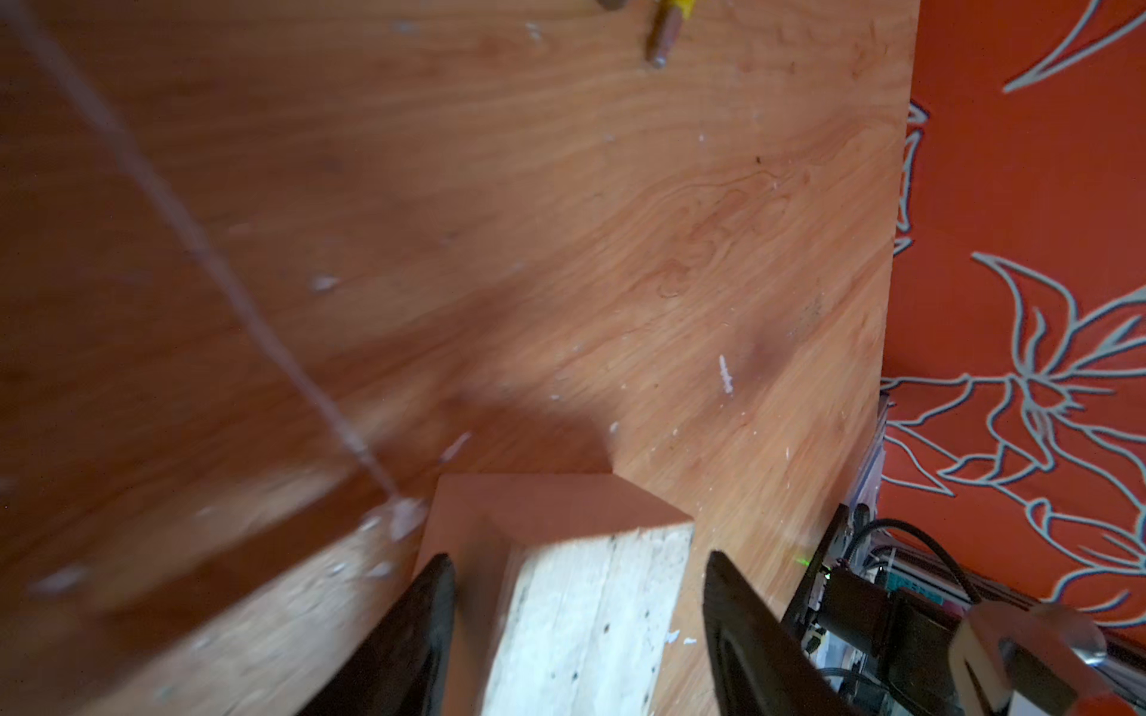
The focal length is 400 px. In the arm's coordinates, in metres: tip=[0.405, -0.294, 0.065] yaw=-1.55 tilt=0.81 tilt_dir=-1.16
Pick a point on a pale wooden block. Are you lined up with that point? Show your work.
Pale wooden block: pixel (567, 550)
Where the gripper would land, going straight down: (570, 565)
Gap right in the picture ≈ -0.001 m
Gap up in the picture ≈ 0.004 m
Picture right, in the arm's axes = (cos(yaw), sin(yaw)) = (cos(-1.55), sin(-1.55)) = (0.021, -1.000)
Picture up, in the arm's axes = (-sin(yaw), cos(yaw)) = (1.000, 0.021)
Move = gap right × picture right + gap up × picture up = -0.001 × (0.021, -1.000) + 0.004 × (1.000, 0.021) = (0.004, 0.001) m
Target = tip + move = (0.405, -0.294) + (0.004, 0.001) = (0.409, -0.293) m
Length of the move = √(0.004² + 0.001²) = 0.004 m
Lined up (within 0.02 m)? 0.004 < 0.02, so yes
